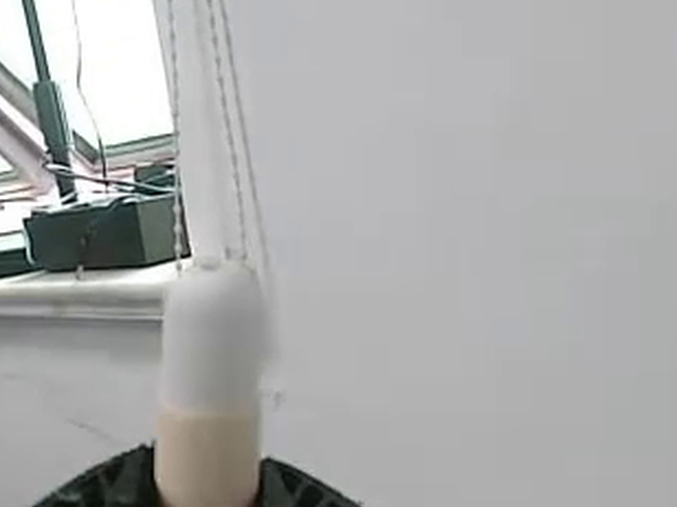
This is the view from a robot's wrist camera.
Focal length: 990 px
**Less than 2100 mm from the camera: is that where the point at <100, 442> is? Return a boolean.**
true

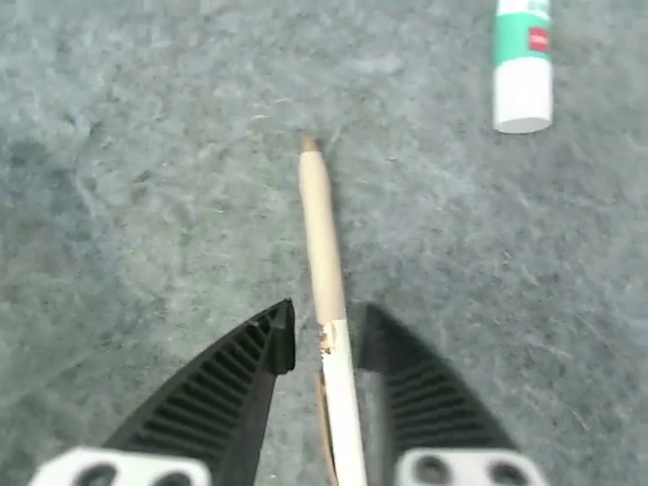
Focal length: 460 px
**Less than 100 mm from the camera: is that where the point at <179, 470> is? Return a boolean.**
true

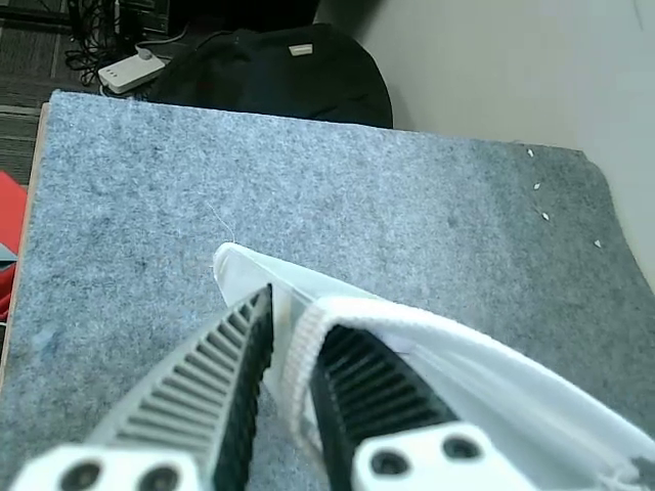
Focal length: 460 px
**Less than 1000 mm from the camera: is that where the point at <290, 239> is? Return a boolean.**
true

